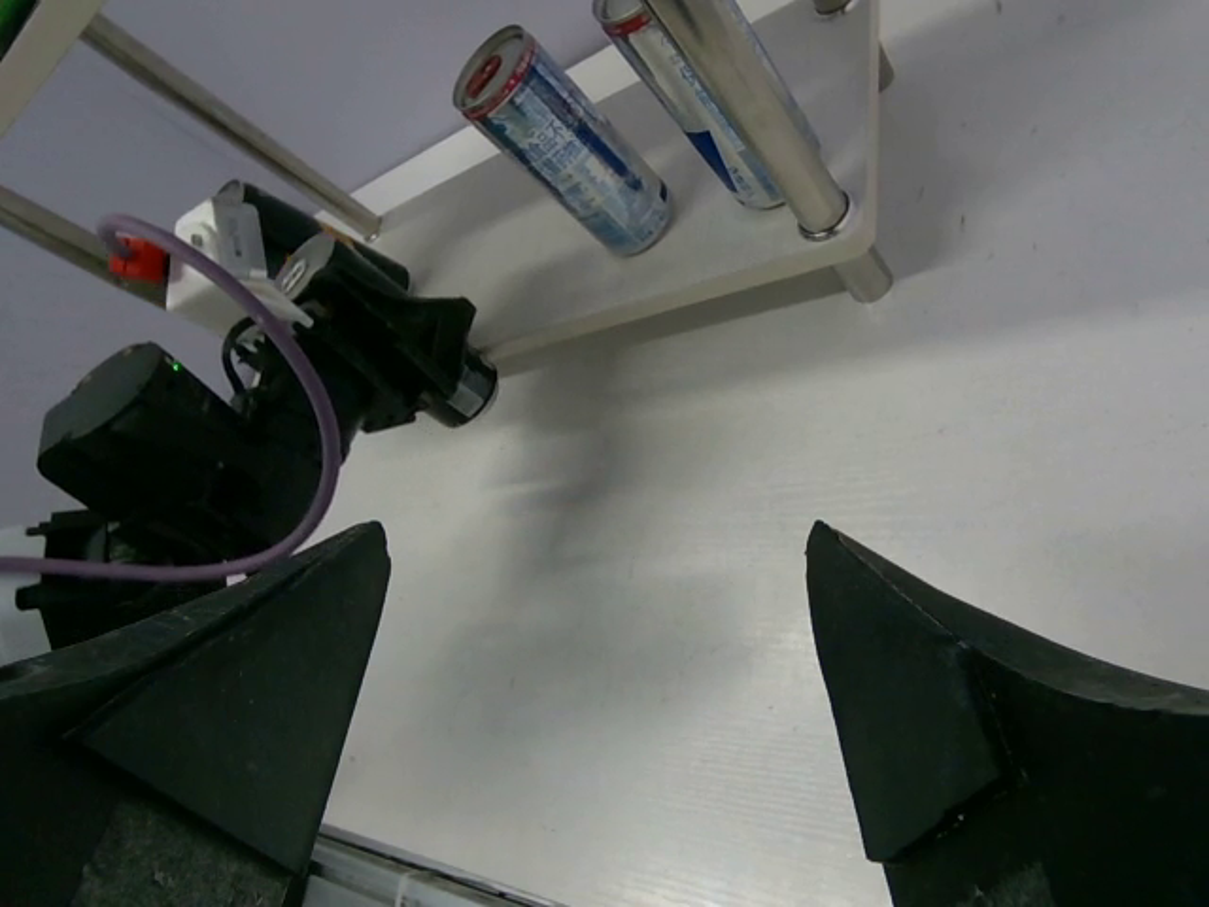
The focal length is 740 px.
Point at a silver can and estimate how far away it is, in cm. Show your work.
Pixel: (514, 93)
Edge pixels: (475, 53), (659, 237)
Size in the image = √((659 − 475)² + (237 − 53)²) = 260 px
Real size ≈ 14.1 cm
Distance = focal length × real size / size in the image = 740 × 14.1 / 260 = 40.1 cm
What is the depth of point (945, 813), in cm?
7.9
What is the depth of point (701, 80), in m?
0.302
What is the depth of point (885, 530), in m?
0.359
